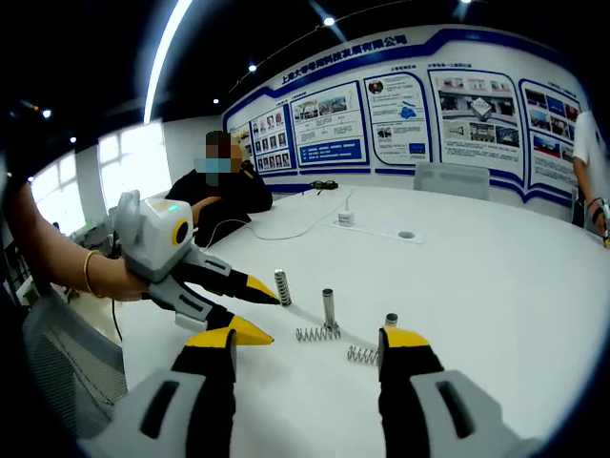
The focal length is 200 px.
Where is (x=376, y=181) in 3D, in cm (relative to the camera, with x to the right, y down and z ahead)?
(80.9, -64.9, 225.5)

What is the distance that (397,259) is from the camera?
1.167ft

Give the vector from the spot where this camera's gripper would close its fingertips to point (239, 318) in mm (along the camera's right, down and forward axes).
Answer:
(-72, 19, 51)

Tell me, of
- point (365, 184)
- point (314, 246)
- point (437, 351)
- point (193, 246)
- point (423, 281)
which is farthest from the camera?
point (365, 184)

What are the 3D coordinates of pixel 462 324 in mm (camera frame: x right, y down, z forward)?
(195, 113, 179)

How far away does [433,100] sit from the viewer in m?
1.362

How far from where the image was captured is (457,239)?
15.20 inches

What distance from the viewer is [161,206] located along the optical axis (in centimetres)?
14.3

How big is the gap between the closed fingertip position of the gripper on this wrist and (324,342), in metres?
0.106

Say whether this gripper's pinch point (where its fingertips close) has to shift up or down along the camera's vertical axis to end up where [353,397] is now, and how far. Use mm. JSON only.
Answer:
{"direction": "down", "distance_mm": 88}

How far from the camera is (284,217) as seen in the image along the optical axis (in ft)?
2.342

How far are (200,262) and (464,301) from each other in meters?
0.356

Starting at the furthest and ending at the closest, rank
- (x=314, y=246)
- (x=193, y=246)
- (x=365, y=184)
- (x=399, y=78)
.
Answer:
(x=365, y=184), (x=399, y=78), (x=314, y=246), (x=193, y=246)

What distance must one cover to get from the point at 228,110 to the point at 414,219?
15.959 feet

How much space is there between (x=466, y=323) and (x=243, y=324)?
0.266m

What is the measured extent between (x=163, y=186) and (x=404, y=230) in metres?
4.790

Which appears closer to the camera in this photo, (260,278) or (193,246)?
(193,246)

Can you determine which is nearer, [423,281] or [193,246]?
[193,246]

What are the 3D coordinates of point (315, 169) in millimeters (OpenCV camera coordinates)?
(93, -975, 2833)

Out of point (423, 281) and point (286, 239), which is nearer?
point (423, 281)

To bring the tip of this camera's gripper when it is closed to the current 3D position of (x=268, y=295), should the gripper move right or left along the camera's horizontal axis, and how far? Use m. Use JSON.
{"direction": "left", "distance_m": 0.051}

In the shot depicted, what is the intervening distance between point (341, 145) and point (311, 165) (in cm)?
63.0

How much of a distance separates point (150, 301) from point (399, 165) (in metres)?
2.314

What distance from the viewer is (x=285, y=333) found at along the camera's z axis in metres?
0.229

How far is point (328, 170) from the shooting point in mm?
2672

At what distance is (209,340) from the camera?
0.083m

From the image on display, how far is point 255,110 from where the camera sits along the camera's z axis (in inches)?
124.16
